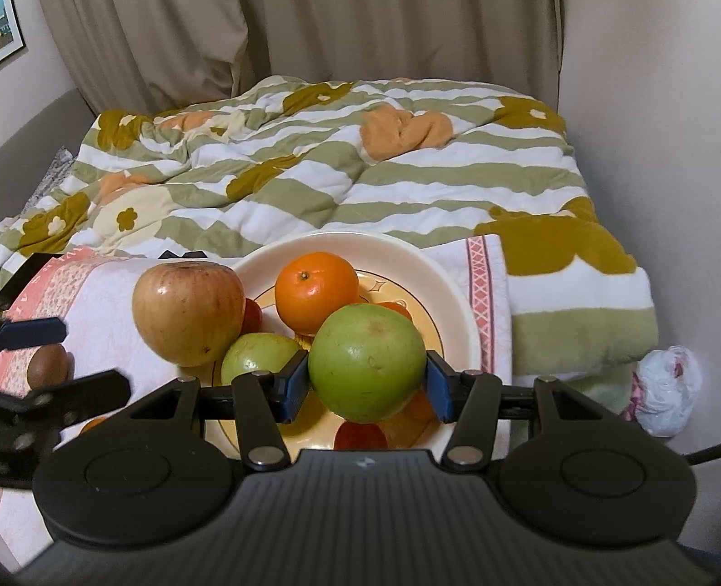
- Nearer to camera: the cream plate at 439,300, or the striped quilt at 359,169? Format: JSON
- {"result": "cream plate"}
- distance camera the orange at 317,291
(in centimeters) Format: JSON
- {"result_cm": 21.1}
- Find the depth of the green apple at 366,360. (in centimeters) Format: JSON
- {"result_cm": 11.5}
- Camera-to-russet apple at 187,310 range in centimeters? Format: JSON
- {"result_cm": 16.5}
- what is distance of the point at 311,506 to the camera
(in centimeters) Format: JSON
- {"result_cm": 4.6}
